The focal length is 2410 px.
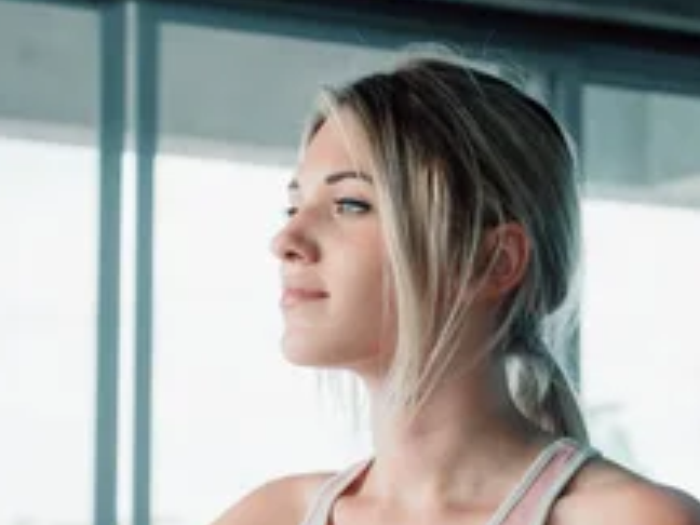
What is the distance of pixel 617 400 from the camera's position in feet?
17.6

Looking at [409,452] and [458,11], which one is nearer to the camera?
[409,452]

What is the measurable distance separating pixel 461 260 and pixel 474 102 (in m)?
0.12

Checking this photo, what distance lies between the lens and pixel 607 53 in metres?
5.44

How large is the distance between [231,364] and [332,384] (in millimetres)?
2809

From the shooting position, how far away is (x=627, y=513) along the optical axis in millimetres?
1549

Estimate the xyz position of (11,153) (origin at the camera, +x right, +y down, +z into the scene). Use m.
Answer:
(-0.66, -0.21, 4.72)

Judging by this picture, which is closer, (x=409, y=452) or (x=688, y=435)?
(x=409, y=452)

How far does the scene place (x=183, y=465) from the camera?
15.9ft

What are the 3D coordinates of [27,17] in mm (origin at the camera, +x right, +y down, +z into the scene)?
(-642, -487, 4812)

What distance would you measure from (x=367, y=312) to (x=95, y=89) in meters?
3.19

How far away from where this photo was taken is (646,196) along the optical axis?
547cm

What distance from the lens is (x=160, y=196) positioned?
490cm

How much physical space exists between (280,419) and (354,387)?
2.87 metres

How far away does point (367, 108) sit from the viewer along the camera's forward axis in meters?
1.75

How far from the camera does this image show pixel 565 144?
1806mm

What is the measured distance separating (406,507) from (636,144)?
3.83 meters

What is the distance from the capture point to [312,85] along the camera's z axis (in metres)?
5.18

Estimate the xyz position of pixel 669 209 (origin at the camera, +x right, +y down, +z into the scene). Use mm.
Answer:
(718, -119, 5492)

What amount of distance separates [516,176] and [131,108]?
3.18 m
